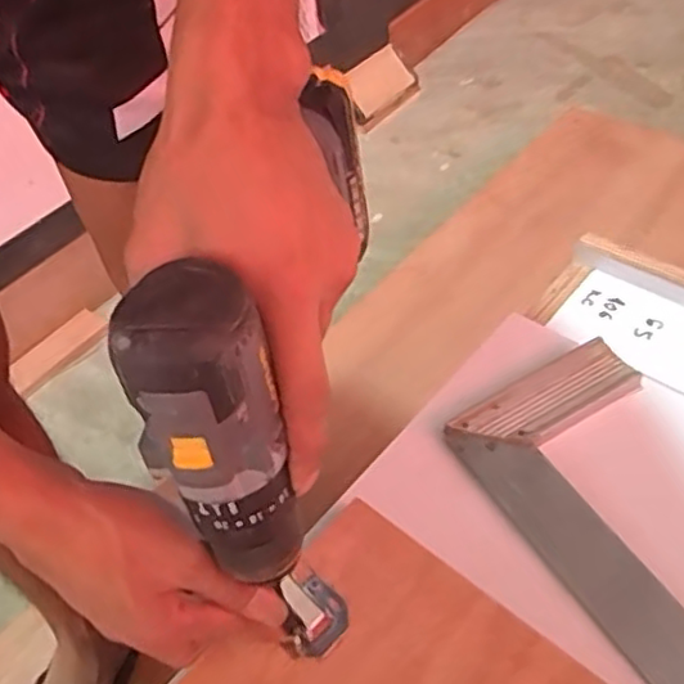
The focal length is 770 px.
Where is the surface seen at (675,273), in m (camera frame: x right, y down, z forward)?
(0.267, -0.055, 0.615)

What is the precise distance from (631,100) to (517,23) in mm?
399

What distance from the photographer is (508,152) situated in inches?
60.69

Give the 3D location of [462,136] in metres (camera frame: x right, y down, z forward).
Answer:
(0.251, -0.429, 1.596)

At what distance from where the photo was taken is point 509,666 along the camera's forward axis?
0.410m

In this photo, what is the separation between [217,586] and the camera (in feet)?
1.192

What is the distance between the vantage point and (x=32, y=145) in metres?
1.154

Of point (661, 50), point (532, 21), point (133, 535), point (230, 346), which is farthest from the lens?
point (532, 21)

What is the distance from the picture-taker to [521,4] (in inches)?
75.79

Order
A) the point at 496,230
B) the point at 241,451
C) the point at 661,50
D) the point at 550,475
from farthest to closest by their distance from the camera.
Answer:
1. the point at 661,50
2. the point at 496,230
3. the point at 550,475
4. the point at 241,451

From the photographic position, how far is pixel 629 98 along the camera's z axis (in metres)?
1.647

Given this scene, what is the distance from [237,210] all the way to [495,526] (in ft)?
0.950

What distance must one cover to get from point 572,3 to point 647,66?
34.5cm

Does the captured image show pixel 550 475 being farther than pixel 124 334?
Yes

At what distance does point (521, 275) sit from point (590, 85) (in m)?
0.798

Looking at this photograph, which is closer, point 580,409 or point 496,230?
point 580,409

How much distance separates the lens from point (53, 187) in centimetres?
117.5

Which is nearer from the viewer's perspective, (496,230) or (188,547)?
(188,547)

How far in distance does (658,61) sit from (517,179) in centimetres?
59.5

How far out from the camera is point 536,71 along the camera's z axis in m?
1.711

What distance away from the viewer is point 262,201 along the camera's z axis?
291 mm

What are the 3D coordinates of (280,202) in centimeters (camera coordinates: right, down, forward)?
(-2.4, -5.4, 29.3)

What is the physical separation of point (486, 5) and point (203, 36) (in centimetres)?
184.4
